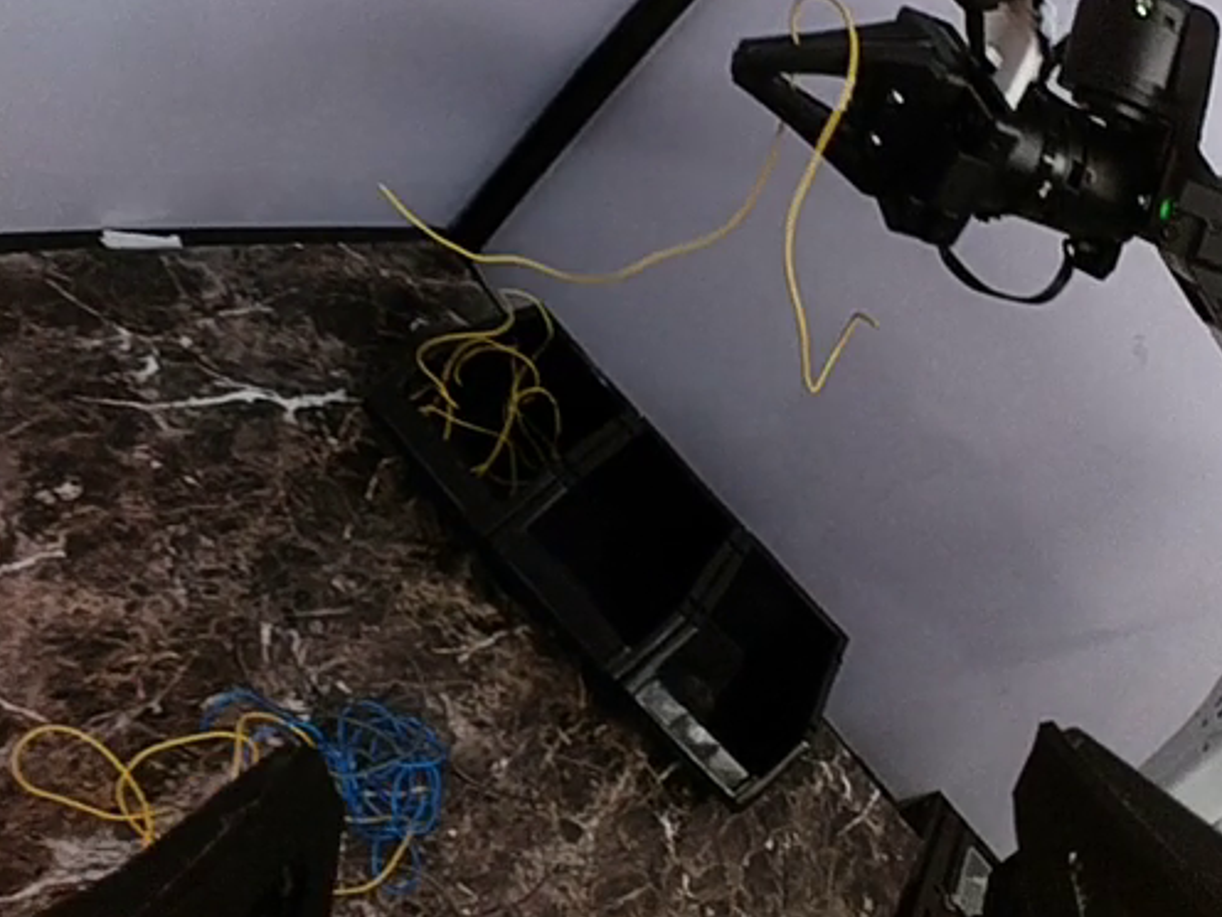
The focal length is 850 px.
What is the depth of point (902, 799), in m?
0.72
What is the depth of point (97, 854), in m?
0.25
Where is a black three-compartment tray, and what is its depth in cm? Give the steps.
Location: (602, 533)
Edge pixels: (458, 374), (802, 748)
Apparent size = √((802 − 458)² + (748 − 374)²) = 508 px
True size ≈ 36.4 cm
Depth = focal length × true size / apparent size = 850 × 36.4 / 508 = 60.9 cm
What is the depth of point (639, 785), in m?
0.49
